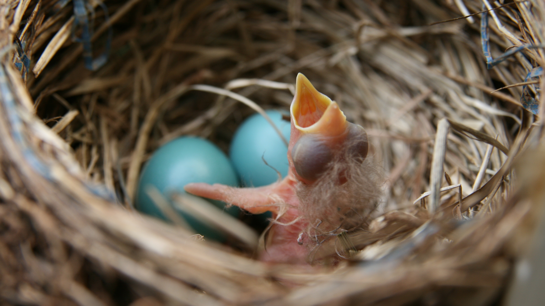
Determine whether the baby bird is positioned at a distance of less than 7.8 inches from the camera.
Answer: Yes.
distance camera the second blue egg near (260, 149)
Use inches.
Answer: About 3.8 inches.
What is the depth value of the robin egg near (182, 173), in inches?
Answer: About 3.6 inches.
